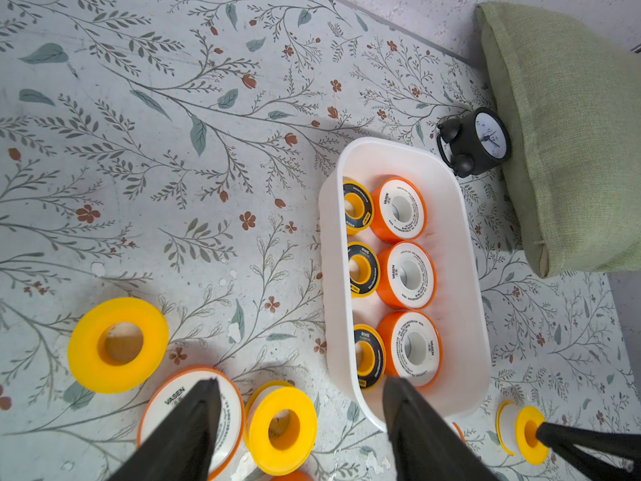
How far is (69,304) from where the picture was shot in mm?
194

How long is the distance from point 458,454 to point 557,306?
559 mm

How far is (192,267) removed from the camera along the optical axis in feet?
0.770

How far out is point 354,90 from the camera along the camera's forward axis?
359 mm

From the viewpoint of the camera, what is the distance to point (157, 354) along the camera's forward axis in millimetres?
194

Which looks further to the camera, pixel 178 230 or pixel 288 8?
pixel 288 8

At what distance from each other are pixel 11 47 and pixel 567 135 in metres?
0.593

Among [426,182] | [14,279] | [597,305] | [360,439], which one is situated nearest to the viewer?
[14,279]

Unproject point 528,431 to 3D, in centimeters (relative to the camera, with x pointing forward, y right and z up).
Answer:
(35.4, 25.6, -22.1)

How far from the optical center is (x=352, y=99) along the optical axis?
1.162ft

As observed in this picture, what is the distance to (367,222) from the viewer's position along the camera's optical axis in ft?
1.010

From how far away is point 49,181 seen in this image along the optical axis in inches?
7.92

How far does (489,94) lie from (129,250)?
0.588 meters

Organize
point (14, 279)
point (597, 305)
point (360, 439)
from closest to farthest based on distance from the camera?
point (14, 279), point (360, 439), point (597, 305)

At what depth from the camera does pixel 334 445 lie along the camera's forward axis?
0.855ft

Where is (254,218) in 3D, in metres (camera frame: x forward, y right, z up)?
(0.267, -0.065, 0.020)

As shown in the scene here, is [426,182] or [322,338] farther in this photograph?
[426,182]

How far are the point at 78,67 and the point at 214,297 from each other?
21.8cm

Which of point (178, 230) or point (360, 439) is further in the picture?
point (360, 439)

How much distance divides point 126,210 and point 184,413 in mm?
206

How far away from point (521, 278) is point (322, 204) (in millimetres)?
360

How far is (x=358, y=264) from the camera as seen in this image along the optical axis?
30.2cm

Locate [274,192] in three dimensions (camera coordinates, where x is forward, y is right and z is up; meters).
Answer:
(0.282, -0.049, 0.047)
